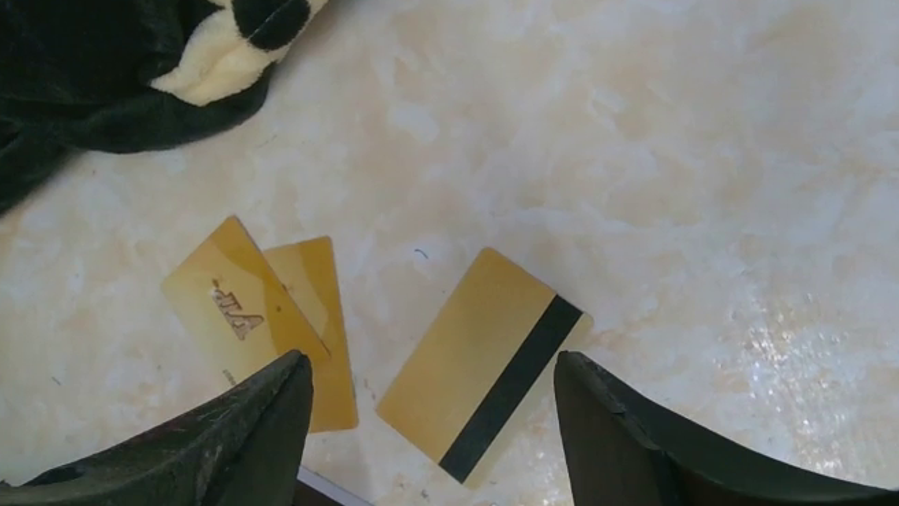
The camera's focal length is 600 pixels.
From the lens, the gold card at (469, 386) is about 9.6 in away.
